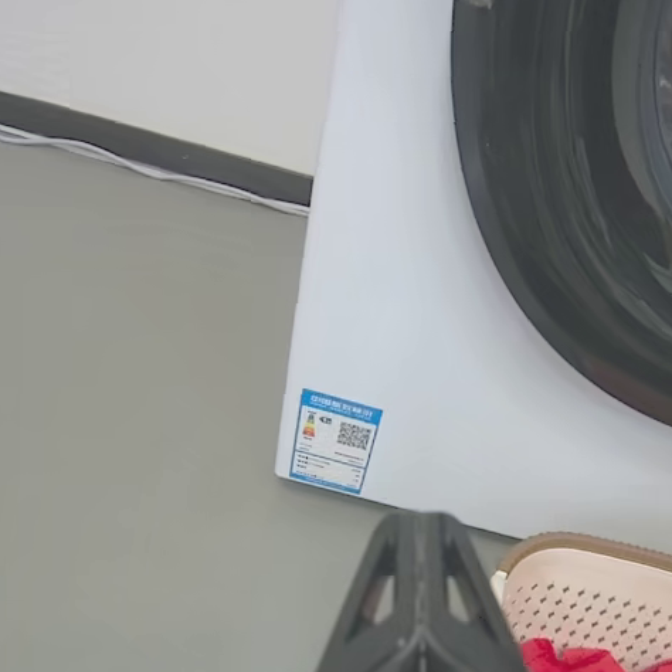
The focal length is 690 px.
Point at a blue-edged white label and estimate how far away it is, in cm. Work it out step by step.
Pixel: (335, 427)
Endpoints: (295, 432), (370, 453)
Apparent size = √((370 - 295)² + (453 - 432)²) = 78 px
Physical size ≈ 6.4 cm
Depth = focal length × physical size / apparent size = 690 × 6.4 / 78 = 56.6 cm
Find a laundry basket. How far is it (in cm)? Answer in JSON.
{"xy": [598, 594], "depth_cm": 52.7}
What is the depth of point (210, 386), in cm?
71.0
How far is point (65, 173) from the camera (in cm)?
91.4
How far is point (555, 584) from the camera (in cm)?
51.8
